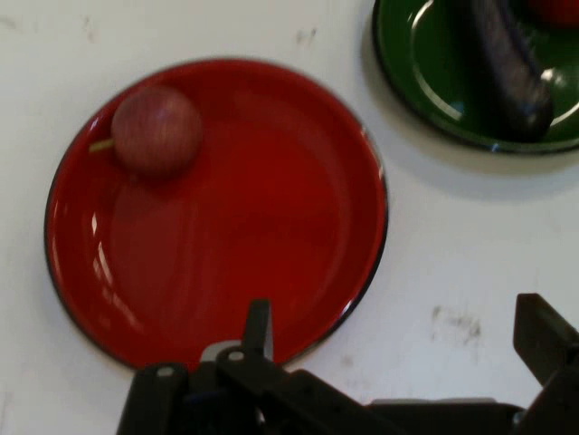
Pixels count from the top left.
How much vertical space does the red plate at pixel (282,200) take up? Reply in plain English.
The red plate at pixel (282,200) rises 3.5 centimeters from the work surface.

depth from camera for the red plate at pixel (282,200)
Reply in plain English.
The range from the camera to the red plate at pixel (282,200) is 42.7 centimeters.

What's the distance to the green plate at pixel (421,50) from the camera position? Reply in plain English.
By my estimate, the green plate at pixel (421,50) is 46.6 centimeters from the camera.

